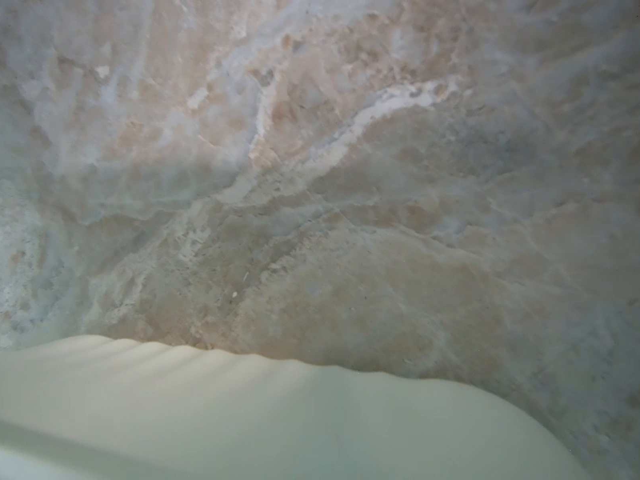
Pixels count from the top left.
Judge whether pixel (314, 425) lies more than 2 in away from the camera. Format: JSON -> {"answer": true}
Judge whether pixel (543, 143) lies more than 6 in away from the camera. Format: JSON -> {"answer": false}
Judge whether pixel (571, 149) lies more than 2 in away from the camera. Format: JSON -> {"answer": true}
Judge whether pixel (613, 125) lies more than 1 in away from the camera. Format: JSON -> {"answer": true}
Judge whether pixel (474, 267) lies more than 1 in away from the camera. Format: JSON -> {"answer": true}
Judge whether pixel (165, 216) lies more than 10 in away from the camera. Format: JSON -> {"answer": false}
